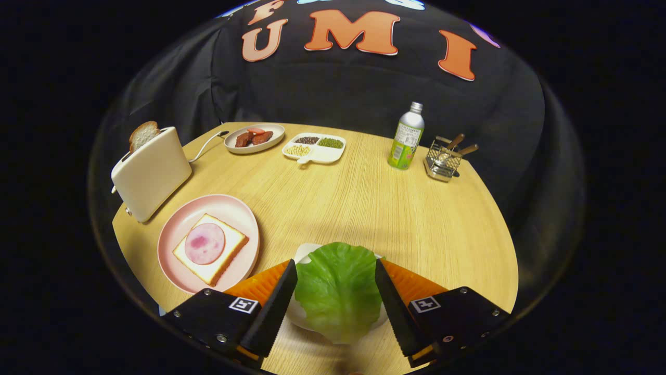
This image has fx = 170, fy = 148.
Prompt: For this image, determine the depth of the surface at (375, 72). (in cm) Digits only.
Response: 47.3

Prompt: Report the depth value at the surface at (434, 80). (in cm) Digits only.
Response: 42.2

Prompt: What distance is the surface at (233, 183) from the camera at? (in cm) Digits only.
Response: 33.8

